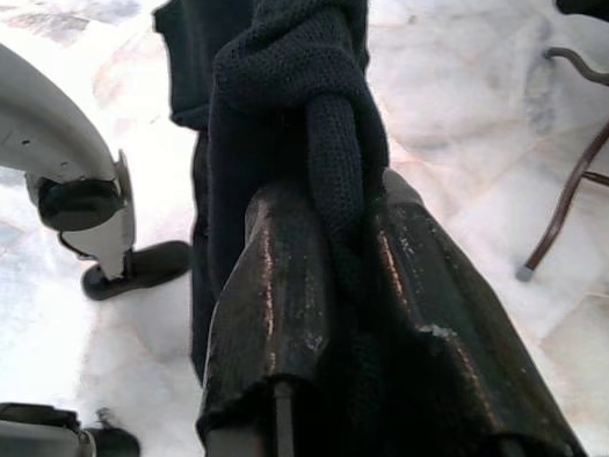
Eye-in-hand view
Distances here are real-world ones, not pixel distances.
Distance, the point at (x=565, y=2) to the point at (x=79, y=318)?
about 31.1 inches
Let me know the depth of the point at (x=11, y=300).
about 27.7 inches
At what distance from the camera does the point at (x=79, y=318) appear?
about 28.4 inches
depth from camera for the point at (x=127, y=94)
about 35.4 inches
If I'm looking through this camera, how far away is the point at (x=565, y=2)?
about 22.0 inches
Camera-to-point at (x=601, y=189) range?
about 38.5 inches
